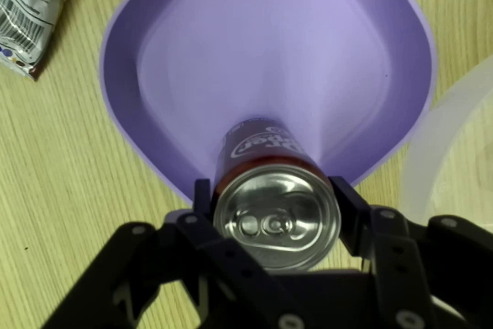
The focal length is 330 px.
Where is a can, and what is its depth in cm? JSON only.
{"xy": [276, 213], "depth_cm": 14.3}
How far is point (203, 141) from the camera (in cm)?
24.7
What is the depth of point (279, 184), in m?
0.141
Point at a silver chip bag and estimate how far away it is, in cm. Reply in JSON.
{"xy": [7, 26], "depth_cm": 22.1}
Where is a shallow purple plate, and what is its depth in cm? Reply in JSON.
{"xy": [321, 64], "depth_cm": 22.7}
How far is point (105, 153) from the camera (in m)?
0.257
